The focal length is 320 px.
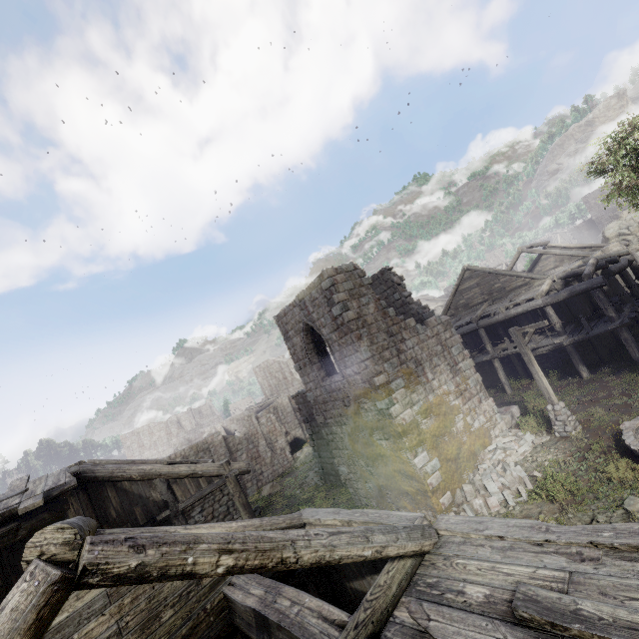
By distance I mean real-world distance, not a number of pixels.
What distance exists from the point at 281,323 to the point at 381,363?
6.76m

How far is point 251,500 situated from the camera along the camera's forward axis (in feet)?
83.0

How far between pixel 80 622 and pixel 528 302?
2452 cm

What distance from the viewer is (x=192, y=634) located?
659cm

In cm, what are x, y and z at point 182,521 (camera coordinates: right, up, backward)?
(-532, -783, -1238)

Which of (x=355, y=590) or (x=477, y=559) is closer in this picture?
(x=477, y=559)

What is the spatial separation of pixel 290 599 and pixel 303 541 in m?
2.58

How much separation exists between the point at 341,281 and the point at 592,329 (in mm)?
13936

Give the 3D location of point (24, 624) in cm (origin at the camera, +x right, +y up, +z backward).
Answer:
(-238, -246, -258)

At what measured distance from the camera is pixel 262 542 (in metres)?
3.88

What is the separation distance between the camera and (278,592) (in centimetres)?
598

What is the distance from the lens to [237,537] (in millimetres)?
3801

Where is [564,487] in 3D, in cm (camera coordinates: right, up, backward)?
(783, -537, -1020)

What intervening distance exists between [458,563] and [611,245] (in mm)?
32204

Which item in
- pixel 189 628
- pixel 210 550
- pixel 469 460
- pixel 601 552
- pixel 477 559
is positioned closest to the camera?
pixel 210 550

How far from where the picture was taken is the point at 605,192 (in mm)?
63062

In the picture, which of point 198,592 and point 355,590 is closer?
point 198,592

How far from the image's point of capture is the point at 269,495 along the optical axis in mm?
24703

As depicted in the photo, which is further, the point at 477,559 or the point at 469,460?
the point at 469,460

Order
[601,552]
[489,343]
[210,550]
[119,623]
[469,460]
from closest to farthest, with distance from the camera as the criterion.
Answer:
[210,550] < [601,552] < [119,623] < [469,460] < [489,343]

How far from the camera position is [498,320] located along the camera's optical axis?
20562 mm

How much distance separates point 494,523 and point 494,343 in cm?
2058

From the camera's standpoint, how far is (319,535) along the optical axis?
14.3 feet
